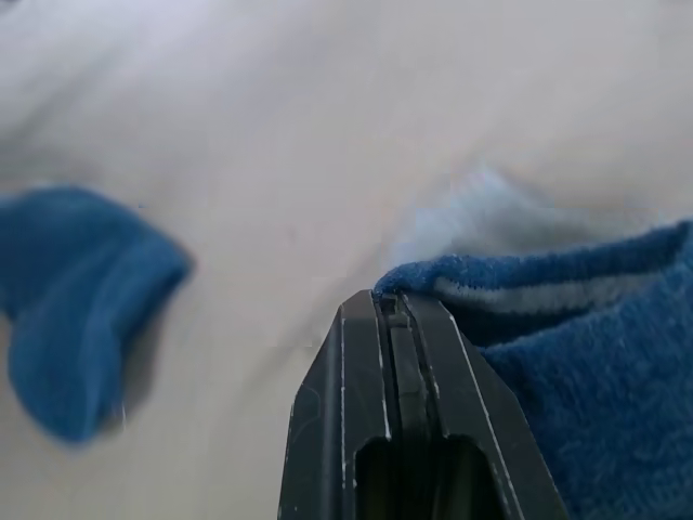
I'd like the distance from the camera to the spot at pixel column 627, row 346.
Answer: Its depth is about 7.3 centimetres.
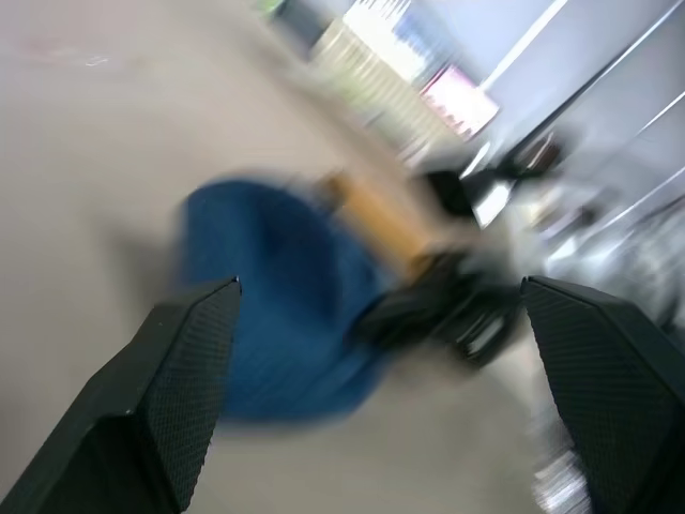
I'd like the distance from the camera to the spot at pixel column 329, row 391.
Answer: Its depth is about 15.6 centimetres.
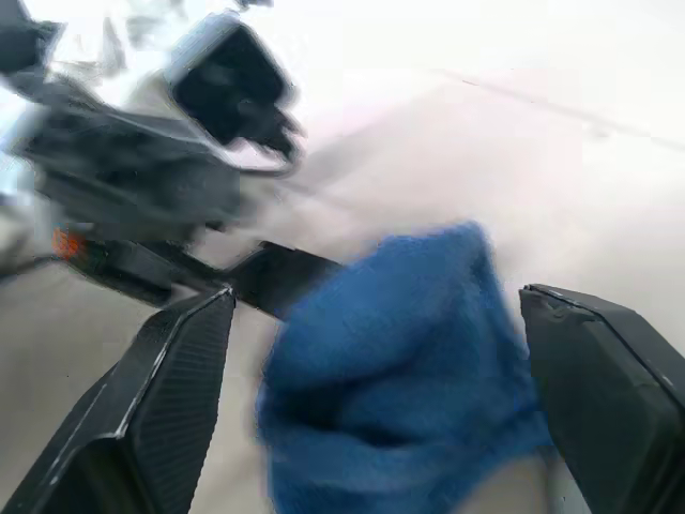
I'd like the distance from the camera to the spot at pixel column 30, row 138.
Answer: Its depth is about 11.9 centimetres.
